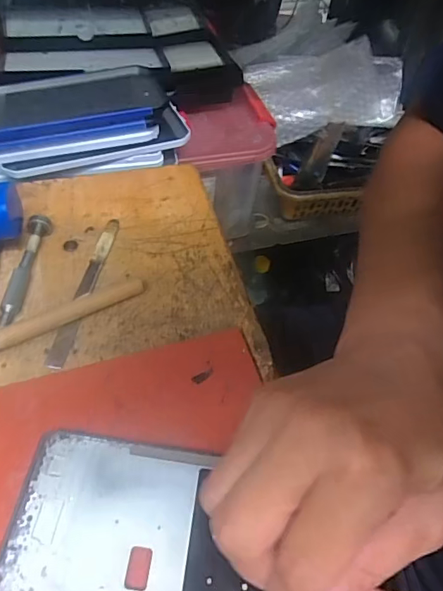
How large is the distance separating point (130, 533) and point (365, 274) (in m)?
0.188

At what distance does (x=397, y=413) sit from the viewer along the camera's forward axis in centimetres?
20.1

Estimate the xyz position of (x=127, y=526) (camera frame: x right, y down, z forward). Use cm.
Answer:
(-4.5, 10.9, 23.6)

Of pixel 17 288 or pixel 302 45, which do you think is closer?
pixel 17 288

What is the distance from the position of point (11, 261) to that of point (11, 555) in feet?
0.626

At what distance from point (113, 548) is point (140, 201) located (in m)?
0.249

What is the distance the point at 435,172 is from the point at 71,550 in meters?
0.309

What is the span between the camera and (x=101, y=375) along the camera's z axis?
0.935 feet

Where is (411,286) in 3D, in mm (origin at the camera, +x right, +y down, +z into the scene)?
(106, -6, 264)

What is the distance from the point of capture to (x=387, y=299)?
10.32 inches

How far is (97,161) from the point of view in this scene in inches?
16.17

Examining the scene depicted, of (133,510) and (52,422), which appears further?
(52,422)

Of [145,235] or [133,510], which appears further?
[145,235]

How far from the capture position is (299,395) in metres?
0.213

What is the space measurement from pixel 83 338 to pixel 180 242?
0.106m

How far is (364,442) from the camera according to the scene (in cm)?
18.5

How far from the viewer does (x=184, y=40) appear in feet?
1.792

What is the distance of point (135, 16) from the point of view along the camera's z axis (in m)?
0.556

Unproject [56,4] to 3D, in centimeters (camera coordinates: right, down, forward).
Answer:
(-20.8, -36.5, 54.1)

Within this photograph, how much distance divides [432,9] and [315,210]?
361 millimetres

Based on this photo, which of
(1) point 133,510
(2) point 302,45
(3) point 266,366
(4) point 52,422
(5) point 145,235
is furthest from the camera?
(2) point 302,45

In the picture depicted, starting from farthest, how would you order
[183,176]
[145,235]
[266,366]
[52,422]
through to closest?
[183,176] > [145,235] > [266,366] > [52,422]

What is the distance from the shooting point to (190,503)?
9.60 inches
